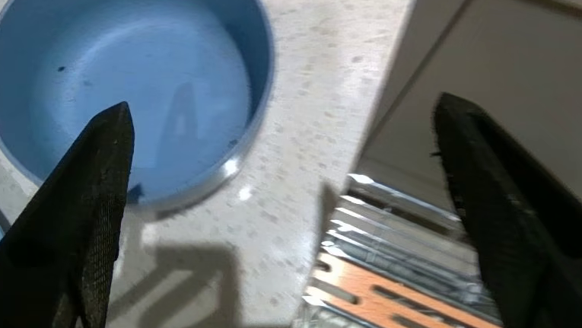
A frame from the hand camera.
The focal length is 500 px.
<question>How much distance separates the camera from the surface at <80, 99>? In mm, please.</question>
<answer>241</answer>
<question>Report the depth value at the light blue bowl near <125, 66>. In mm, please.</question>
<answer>247</answer>
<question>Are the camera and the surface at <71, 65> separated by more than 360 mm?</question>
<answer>no</answer>
